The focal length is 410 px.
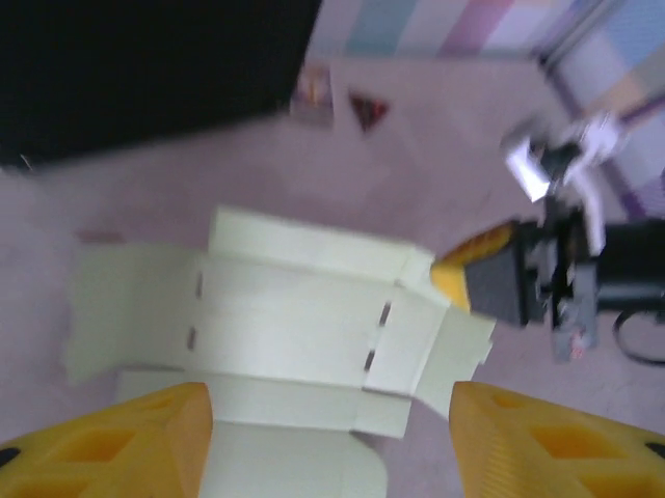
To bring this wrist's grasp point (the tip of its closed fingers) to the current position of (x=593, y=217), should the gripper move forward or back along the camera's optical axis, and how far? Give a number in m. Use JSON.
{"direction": "forward", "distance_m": 0.131}

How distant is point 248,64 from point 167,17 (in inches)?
3.86

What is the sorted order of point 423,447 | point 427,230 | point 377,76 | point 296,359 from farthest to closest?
point 377,76 → point 427,230 → point 423,447 → point 296,359

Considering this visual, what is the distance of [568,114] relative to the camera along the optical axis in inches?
27.61

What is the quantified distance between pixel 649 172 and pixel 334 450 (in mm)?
678

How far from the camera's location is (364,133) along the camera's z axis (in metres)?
0.535

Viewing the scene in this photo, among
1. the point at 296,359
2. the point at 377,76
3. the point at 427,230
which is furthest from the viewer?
the point at 377,76

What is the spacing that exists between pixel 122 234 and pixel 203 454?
350mm

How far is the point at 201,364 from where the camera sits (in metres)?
0.318

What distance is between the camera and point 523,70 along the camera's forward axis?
0.705 metres

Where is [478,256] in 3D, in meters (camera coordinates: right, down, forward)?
(0.098, 0.004, 0.262)

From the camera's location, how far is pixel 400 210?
503 mm

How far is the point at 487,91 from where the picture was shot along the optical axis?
25.64 inches

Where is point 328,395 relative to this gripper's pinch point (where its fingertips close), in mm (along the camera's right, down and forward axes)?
(1, 88, 253)

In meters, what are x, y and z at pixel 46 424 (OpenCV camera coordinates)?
(-0.219, 0.137, 0.315)

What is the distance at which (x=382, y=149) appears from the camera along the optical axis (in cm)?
53.3

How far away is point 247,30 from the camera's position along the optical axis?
0.347 metres

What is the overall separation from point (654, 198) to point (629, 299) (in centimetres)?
58.0

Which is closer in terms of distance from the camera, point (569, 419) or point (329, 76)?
point (569, 419)

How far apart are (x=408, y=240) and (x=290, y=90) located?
22.0cm

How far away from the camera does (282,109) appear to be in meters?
0.487

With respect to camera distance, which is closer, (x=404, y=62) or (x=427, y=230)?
(x=427, y=230)

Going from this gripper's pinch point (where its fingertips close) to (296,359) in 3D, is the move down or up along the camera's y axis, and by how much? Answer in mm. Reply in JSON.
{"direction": "down", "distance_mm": 53}

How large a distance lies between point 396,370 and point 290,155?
27.9cm

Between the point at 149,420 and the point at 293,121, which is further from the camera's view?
the point at 293,121

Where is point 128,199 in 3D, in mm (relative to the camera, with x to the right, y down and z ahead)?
(-198, -51, 406)

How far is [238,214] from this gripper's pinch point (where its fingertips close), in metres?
0.202
